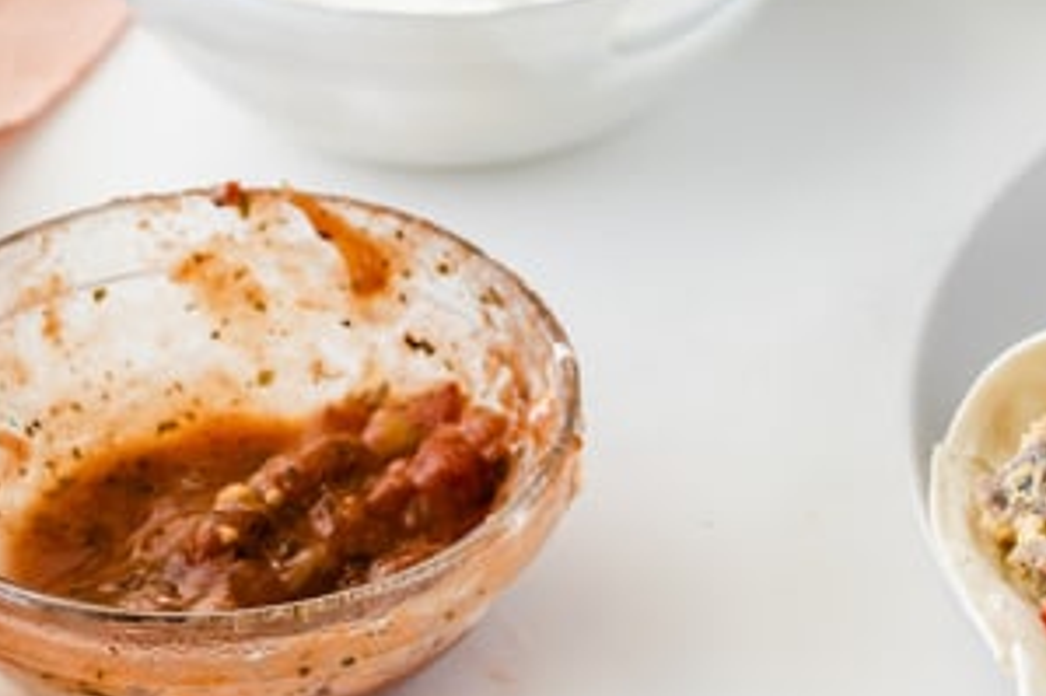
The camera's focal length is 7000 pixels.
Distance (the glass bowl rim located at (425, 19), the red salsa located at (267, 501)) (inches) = 3.0
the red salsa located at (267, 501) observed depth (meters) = 0.796
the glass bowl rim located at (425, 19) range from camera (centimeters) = 84.8
